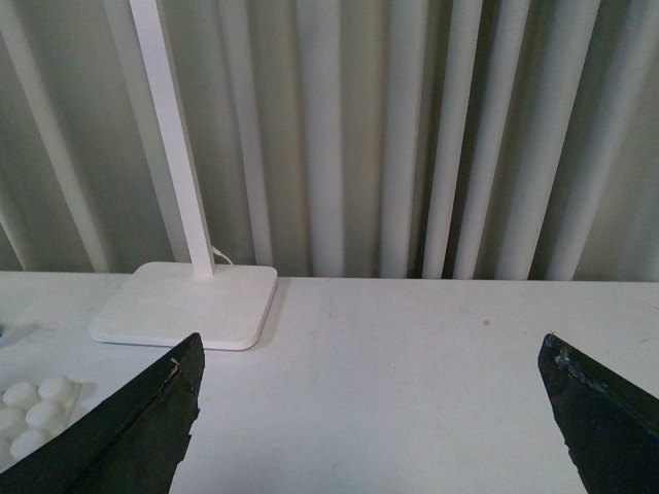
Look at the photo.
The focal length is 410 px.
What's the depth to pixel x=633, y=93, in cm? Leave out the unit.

45.6

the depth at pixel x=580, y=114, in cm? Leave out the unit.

50.1

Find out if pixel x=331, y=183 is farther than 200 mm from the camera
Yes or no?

yes

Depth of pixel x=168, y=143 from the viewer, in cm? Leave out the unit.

45.8

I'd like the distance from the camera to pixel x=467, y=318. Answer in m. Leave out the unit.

0.521

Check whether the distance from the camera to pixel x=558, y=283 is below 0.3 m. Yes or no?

no

